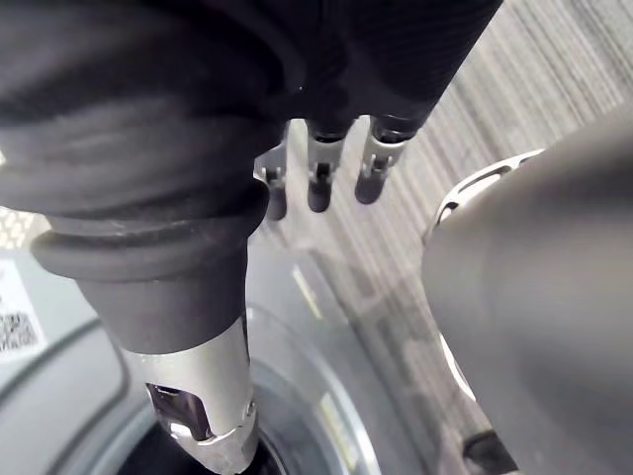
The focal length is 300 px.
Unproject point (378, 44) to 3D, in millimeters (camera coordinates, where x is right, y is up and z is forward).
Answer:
(13, 39, 56)

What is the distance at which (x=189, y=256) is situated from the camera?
5.6 centimetres

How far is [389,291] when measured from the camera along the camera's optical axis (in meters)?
0.575

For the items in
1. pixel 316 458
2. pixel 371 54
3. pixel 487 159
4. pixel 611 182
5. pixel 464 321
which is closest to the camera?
pixel 371 54

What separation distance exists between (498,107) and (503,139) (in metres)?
0.054

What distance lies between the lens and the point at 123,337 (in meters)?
0.066

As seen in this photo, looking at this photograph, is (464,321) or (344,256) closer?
(464,321)

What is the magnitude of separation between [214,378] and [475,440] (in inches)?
25.01

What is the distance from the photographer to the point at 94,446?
0.178 metres

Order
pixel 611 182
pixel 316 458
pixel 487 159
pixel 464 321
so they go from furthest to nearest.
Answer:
pixel 487 159 → pixel 316 458 → pixel 464 321 → pixel 611 182

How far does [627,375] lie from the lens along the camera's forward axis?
100 millimetres

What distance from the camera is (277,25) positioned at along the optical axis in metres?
0.046

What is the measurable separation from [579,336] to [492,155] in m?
0.477

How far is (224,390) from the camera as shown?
0.081 metres

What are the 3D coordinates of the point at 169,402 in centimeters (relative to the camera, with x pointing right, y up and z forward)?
(-3.5, -3.9, 7.6)

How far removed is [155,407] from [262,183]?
6.6cm

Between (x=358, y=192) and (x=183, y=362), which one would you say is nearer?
(x=183, y=362)

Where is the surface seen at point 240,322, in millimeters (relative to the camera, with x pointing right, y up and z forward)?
(-19, -20, 82)

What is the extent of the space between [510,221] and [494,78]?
1.739 feet

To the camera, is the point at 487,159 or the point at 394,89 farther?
the point at 487,159

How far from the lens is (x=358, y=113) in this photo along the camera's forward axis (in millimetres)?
82

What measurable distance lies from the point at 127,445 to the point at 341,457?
254 millimetres

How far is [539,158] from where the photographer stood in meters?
0.115
